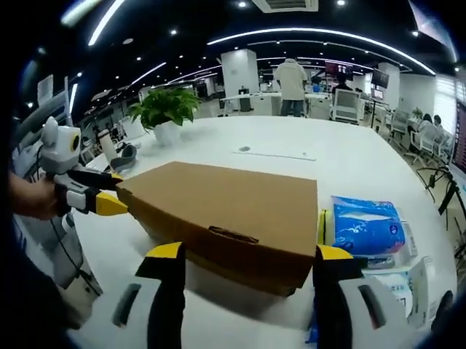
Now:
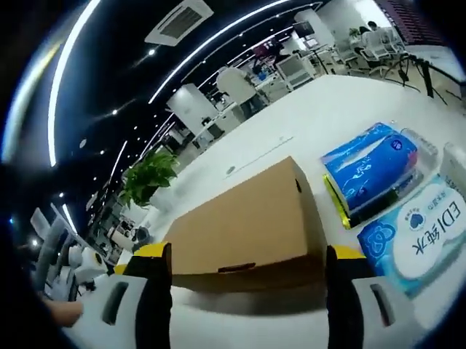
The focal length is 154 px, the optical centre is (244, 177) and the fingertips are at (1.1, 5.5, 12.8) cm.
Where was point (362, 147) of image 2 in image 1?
[369, 212]
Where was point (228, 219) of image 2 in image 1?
[237, 196]
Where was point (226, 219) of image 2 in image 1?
[233, 194]
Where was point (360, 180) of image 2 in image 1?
[352, 235]
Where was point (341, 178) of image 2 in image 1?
[340, 223]
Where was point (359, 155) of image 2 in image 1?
[362, 216]
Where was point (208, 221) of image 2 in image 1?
[213, 184]
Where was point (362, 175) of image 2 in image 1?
[356, 232]
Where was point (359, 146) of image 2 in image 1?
[367, 210]
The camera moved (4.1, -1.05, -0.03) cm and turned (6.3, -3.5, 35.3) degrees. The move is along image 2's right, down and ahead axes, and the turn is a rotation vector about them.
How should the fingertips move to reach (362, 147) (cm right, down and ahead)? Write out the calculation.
In image 1: (369, 212)
Lens distortion: too large to triangulate
Depth by eye: about 16.1 cm
Right of the camera: about 16.1 cm
Down from the camera: about -4.1 cm
From the fingertips = (right, down, depth) - fingertips = (16.1, -4.1, 16.1) - (1.1, 5.5, 12.8) = (15.0, -9.6, 3.3) cm
If I closed now, would that point be between the fingertips? no
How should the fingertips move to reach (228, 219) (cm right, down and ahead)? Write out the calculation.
In image 1: (237, 196)
Lens distortion: small
Corrected for the turn = (237, 196) rotated by (-6.3, 3.5, -35.3) degrees = (263, 210)
Disparity in x = 263 - 228 = 35 px
Pixels from centre = 263 - 244 = 19 px
Depth = (focal length * move right - pixels from centre * move ahead) / disparity = (154 * 4.1 - 19 * (-0.03)) / 35 = (631.4 - (-0.57)) / 35 = 631.97 / 35 = 18.1 cm
Right of the camera: about -1.9 cm
Down from the camera: about 5.1 cm
From the fingertips = (right, down, depth) - fingertips = (-1.9, 5.1, 18.1) - (1.1, 5.5, 12.8) = (-3.0, -0.4, 5.3) cm
If I closed now, would that point be between the fingertips? no
